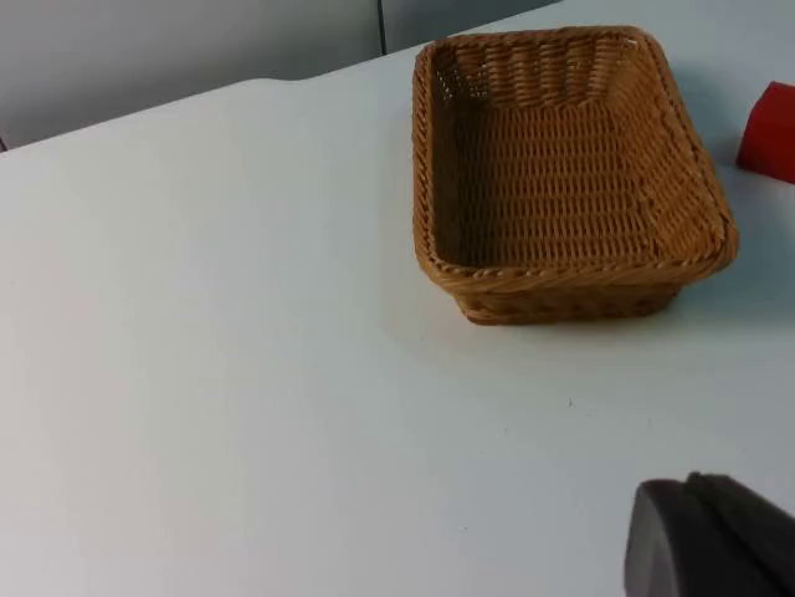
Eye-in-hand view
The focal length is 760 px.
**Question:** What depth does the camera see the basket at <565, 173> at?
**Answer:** 60.9 centimetres

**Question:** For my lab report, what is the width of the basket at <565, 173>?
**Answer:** 20.2 centimetres

